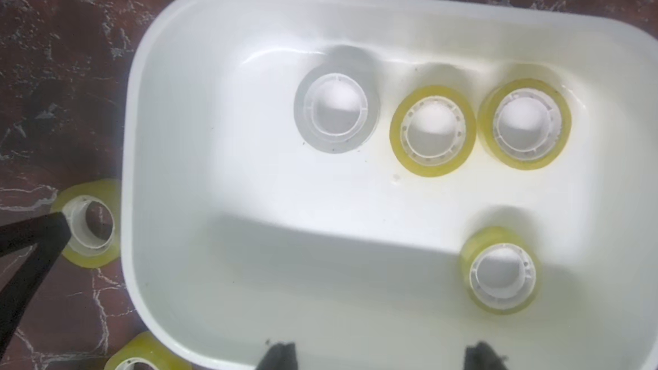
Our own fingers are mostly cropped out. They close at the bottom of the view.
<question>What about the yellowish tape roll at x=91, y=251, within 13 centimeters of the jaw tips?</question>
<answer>no</answer>
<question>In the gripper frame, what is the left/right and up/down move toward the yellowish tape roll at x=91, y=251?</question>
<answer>left: 17.6 centimeters; down: 6.9 centimeters</answer>
